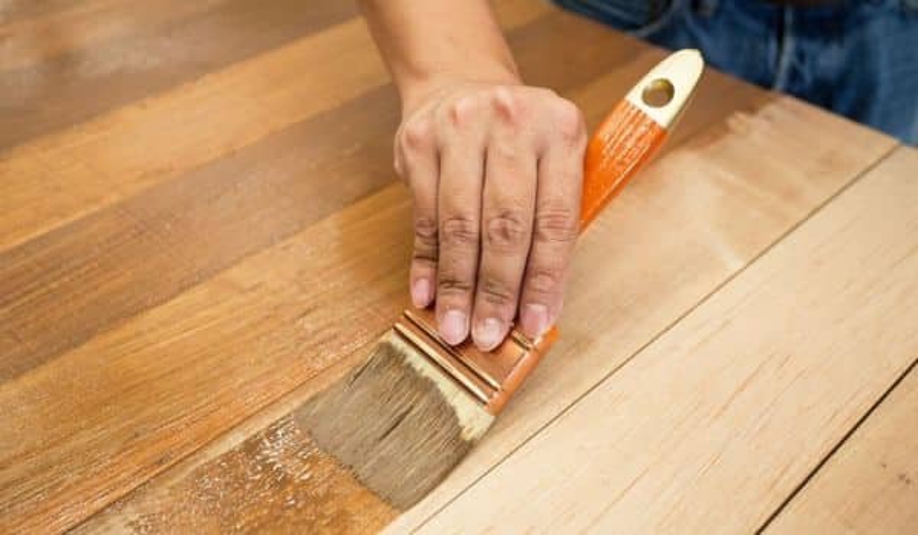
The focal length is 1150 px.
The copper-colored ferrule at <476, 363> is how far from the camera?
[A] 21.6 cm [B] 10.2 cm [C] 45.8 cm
[C] 45.8 cm
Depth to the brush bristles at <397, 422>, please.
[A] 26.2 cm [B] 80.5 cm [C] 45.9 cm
[C] 45.9 cm
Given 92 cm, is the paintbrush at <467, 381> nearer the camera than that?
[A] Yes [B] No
[A] Yes
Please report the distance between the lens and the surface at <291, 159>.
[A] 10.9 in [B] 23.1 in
[B] 23.1 in
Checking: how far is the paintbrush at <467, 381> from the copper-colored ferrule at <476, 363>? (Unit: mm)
8 mm
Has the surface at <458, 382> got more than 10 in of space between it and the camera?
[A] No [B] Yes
[B] Yes
